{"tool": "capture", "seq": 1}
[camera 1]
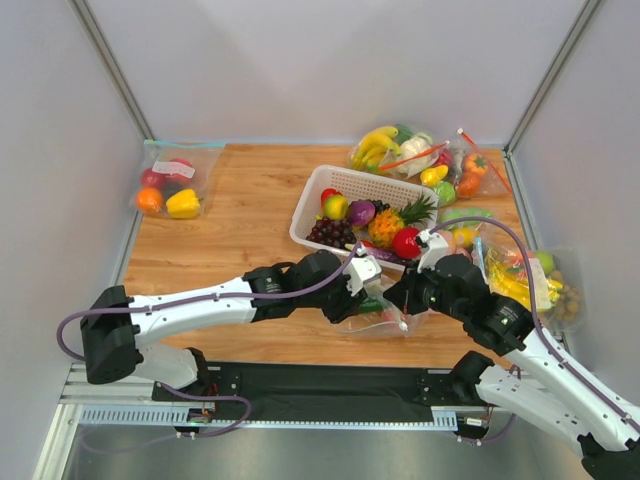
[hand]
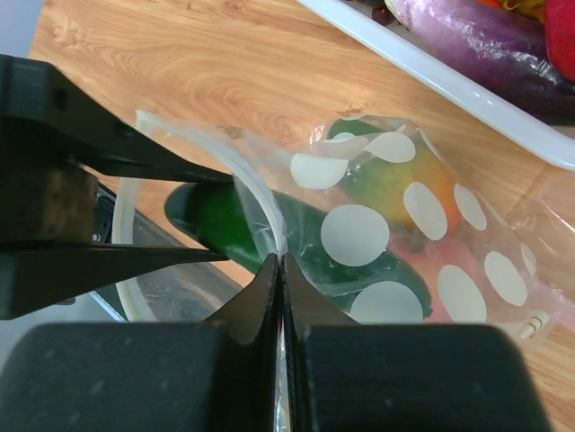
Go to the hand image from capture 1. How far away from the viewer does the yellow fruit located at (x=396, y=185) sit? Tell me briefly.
Roughly 0.161m.
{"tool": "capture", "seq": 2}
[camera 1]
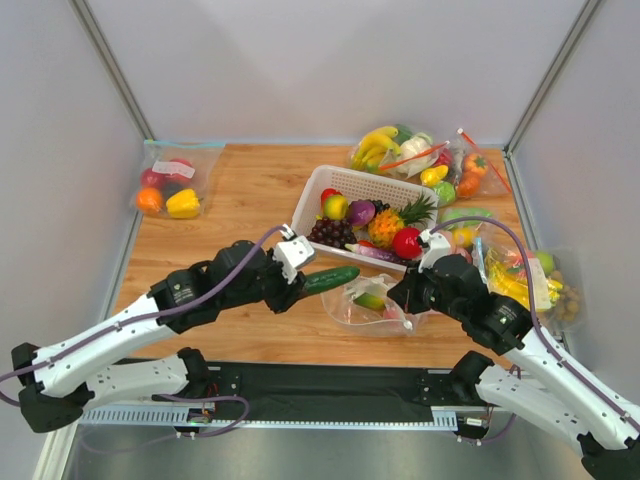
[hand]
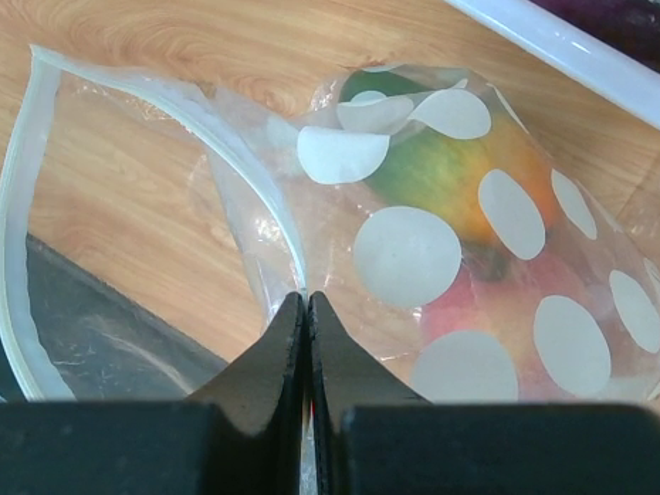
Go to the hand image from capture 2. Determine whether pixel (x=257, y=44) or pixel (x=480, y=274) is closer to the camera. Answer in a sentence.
That's pixel (x=480, y=274).
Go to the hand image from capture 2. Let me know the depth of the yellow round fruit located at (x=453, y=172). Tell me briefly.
Roughly 0.165m from the viewpoint.
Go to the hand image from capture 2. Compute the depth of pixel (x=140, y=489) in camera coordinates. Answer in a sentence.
Its depth is about 0.031m.
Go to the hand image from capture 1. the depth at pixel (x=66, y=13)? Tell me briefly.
Around 0.545m.
